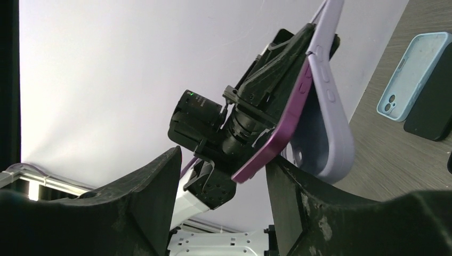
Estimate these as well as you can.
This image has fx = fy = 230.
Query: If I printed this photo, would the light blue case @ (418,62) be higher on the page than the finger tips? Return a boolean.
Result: True.
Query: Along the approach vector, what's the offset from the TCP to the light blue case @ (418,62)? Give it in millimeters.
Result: It's 263mm.
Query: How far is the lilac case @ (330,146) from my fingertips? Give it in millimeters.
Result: Distance is 67mm.
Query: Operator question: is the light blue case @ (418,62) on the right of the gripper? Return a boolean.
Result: True
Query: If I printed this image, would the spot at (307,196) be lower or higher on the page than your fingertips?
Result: In the image, the spot at (307,196) appears lower than the fingertips.
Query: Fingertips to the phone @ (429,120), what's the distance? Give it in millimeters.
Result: About 358mm from the phone @ (429,120).
